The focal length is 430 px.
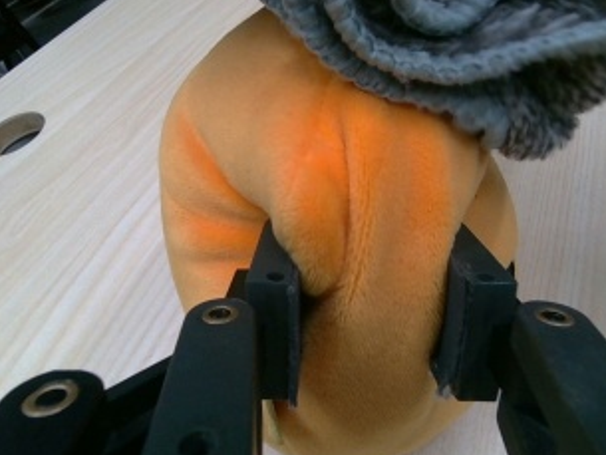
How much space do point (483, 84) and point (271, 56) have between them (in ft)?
0.14

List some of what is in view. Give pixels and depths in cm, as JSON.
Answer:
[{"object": "orange plush toy", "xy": [340, 187], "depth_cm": 8.2}, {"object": "grey knitted cloth", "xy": [487, 48], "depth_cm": 8.2}]

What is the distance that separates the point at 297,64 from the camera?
0.09 metres

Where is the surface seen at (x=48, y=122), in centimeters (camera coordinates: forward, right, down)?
(33.5, -19.3, -8.0)

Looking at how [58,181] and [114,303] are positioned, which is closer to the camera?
[114,303]

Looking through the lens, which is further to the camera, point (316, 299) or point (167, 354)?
point (167, 354)

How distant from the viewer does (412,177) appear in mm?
82

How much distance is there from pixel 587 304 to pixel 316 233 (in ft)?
0.48

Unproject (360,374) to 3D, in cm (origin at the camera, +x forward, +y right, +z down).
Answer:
(8.8, 1.2, 3.0)

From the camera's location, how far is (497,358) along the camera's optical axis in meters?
0.08

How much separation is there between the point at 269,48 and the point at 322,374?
2.75 inches

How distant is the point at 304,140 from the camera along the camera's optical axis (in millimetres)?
83

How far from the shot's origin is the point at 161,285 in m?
0.22

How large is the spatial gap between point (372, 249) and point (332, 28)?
4.2cm

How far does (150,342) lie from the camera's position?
0.660 ft

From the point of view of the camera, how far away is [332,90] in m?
0.09

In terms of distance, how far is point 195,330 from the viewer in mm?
68

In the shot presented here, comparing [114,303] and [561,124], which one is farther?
[114,303]
